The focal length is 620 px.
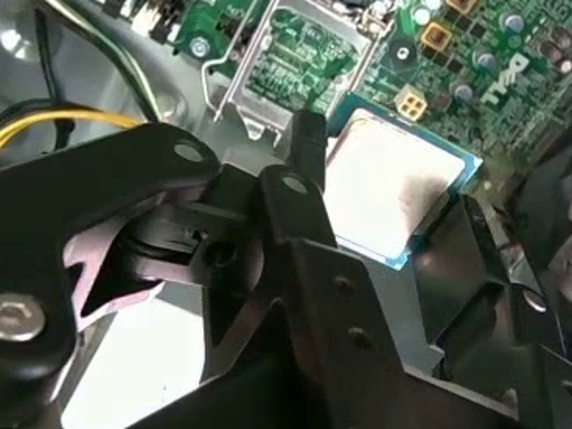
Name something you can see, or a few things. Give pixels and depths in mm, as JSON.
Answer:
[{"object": "cpu", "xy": [390, 182], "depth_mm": 148}]

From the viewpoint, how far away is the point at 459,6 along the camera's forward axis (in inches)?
9.78

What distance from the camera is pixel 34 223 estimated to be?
8.0cm

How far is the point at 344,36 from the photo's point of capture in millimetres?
263

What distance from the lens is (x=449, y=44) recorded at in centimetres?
26.4

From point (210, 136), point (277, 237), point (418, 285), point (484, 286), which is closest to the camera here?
point (277, 237)

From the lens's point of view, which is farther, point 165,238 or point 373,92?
point 373,92

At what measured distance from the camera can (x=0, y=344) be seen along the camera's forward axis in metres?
0.063

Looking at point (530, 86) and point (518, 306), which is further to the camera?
point (530, 86)

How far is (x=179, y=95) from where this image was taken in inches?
11.57

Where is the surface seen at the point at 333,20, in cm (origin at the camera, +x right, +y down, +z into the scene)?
(2.0, -8.0, 25.6)

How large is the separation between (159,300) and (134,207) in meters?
0.075

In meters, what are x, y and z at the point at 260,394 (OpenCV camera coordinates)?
(-0.003, 0.022, 0.074)

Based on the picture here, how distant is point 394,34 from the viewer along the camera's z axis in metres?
0.263

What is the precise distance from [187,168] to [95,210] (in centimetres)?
2.1

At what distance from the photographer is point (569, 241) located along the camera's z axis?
21.2 centimetres

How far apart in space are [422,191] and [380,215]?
12 mm

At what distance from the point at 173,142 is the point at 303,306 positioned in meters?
0.043
